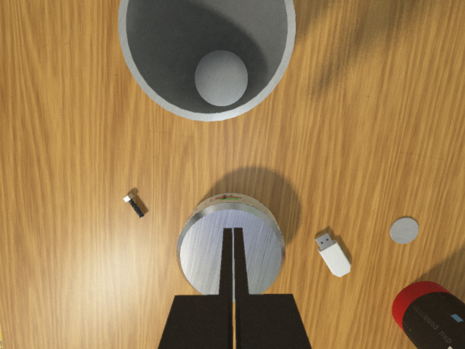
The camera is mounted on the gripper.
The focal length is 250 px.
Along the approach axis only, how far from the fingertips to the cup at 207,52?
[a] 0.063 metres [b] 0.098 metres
b
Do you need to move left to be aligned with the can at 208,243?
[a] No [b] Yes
b
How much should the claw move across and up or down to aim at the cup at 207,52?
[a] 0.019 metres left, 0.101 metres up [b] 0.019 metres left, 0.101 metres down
a
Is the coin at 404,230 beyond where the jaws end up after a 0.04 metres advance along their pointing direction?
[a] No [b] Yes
b
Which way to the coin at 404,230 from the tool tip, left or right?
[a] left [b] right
b
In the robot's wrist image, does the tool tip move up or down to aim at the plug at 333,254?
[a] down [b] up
a
